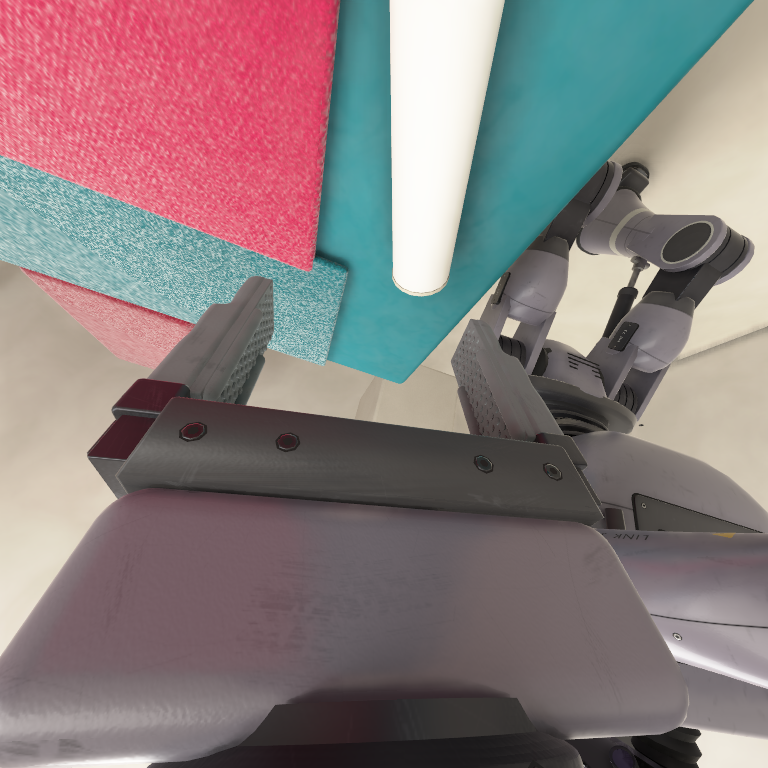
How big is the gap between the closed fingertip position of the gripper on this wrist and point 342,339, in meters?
0.481

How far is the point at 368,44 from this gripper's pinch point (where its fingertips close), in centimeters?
24.8

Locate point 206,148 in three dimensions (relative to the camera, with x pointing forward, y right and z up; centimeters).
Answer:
(30.9, -18.4, 24.4)

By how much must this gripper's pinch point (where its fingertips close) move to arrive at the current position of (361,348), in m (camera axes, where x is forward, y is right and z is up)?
(0.486, -0.042, 0.046)

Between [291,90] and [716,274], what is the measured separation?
81.2 cm

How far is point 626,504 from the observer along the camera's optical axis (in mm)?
336

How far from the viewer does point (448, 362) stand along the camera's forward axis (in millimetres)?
1949

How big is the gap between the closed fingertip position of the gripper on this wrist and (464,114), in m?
0.181

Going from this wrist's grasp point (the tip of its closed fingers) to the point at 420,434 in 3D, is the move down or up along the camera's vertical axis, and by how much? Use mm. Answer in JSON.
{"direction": "down", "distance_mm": 42}

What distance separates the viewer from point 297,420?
6.5 centimetres

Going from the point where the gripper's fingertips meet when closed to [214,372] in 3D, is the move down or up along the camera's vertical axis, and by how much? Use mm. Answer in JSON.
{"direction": "down", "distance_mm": 27}

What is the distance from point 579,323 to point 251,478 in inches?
65.95

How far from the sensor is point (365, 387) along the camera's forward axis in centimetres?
211.7

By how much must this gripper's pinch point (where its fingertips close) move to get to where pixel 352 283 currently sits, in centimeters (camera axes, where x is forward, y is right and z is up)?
(31.8, -4.3, 12.8)

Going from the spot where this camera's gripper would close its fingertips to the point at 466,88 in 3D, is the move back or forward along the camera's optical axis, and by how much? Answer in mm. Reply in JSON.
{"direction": "forward", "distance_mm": 46}

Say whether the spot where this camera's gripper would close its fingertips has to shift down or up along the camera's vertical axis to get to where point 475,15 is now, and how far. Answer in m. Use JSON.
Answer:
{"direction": "up", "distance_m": 0.178}

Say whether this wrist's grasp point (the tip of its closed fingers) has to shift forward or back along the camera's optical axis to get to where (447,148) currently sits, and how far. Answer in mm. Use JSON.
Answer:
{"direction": "forward", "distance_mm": 74}

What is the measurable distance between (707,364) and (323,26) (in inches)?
74.87

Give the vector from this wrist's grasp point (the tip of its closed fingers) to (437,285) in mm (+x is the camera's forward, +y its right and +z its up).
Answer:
(204, 70, 87)

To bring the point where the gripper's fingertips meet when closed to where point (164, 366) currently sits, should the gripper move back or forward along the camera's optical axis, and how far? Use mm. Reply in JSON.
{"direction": "back", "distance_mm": 70}
